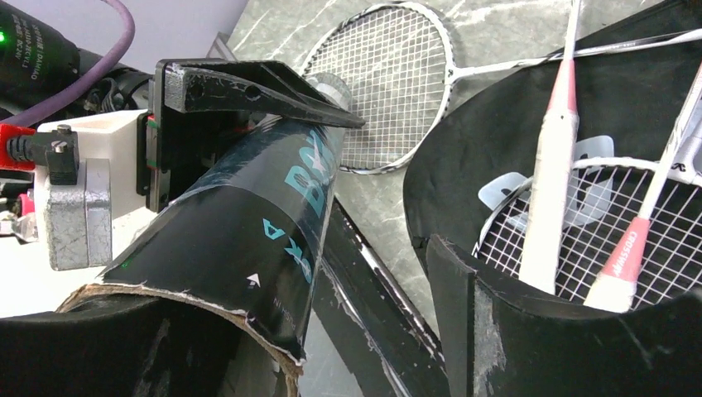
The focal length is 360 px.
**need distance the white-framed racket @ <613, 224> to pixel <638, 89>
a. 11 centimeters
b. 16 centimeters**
a

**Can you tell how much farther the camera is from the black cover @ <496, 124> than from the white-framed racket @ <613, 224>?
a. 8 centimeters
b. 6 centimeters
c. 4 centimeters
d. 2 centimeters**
b

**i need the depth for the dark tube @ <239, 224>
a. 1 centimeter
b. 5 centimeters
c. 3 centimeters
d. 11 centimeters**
d

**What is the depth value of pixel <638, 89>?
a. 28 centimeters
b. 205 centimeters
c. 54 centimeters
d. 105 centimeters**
a

